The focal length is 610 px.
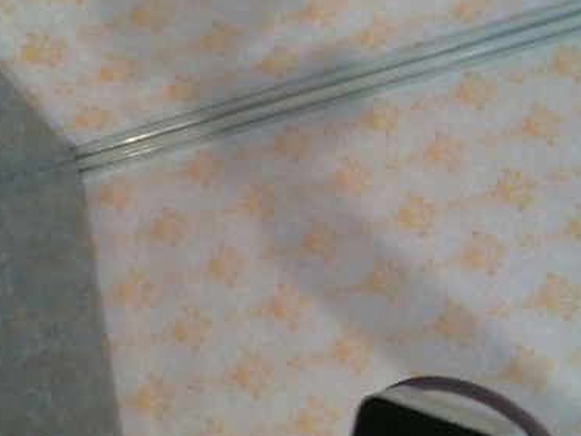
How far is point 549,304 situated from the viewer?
2.421ft

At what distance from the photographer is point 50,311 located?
0.562 metres

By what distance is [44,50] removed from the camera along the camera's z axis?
0.645 metres

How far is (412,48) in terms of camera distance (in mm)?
831

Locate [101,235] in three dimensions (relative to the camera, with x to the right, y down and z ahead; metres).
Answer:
(-0.258, 0.023, 0.807)

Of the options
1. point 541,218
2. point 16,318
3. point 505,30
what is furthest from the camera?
point 505,30

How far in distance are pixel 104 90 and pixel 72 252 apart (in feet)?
0.678

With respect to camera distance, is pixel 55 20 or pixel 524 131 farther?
pixel 524 131

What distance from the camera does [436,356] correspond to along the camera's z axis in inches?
28.54

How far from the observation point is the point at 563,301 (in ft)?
2.422

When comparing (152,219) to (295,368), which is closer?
(295,368)

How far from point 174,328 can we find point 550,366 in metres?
0.442

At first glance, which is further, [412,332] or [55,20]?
[412,332]

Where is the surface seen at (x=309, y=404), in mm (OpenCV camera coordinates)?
(21, 219, 713)

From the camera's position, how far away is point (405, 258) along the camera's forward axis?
77.0cm

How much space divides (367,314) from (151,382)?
279 mm

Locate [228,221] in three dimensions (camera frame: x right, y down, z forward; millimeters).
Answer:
(-83, 5, 802)

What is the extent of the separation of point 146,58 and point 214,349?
1.176 ft

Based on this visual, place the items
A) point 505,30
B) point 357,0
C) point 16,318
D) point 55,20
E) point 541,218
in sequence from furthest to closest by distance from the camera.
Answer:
point 505,30 > point 541,218 > point 357,0 > point 55,20 > point 16,318

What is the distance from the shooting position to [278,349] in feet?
2.421

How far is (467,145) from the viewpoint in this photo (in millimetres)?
815

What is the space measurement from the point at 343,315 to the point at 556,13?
0.475m

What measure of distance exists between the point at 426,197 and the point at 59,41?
0.474m
